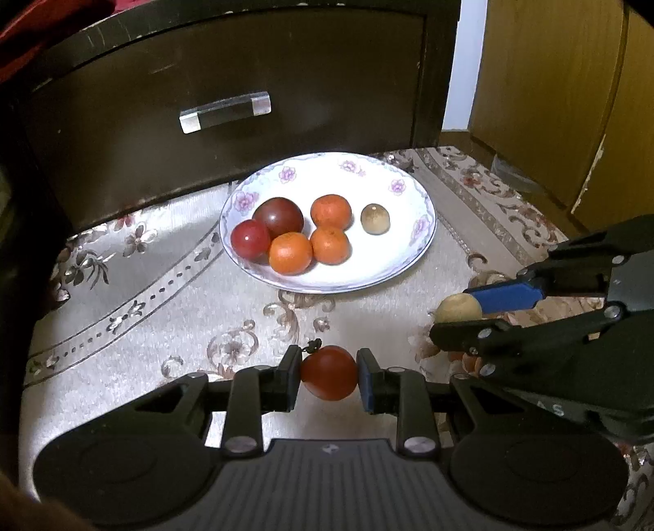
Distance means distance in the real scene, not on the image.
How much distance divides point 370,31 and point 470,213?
0.22 meters

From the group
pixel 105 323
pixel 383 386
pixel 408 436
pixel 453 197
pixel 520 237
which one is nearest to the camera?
pixel 408 436

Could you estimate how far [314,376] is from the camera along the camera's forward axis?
0.14 metres

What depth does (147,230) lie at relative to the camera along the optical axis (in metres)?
0.28

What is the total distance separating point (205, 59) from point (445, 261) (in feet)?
0.96

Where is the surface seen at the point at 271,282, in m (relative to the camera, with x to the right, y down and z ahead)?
(-0.038, -0.001, 0.200)

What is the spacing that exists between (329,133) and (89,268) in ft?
1.01

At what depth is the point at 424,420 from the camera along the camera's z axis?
70 mm

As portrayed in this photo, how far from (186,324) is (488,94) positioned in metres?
0.95

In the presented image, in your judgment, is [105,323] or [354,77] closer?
[105,323]

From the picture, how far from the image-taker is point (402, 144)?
36.3 cm

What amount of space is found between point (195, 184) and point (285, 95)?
5.59 inches

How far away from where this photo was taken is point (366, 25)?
22.9 centimetres

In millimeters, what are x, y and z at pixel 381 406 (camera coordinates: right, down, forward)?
(19, 45, 103)

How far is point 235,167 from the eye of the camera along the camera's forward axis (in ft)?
1.03

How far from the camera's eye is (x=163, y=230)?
0.28 metres

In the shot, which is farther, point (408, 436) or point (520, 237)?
point (520, 237)

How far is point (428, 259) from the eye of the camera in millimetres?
253

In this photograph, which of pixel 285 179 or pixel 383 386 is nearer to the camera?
pixel 383 386

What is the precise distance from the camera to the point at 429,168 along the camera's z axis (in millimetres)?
344

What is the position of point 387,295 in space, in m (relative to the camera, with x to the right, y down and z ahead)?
(0.044, 0.009, 0.231)

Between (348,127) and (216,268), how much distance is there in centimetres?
21.9

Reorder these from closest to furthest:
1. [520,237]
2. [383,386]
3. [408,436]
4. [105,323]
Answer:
1. [408,436]
2. [383,386]
3. [105,323]
4. [520,237]
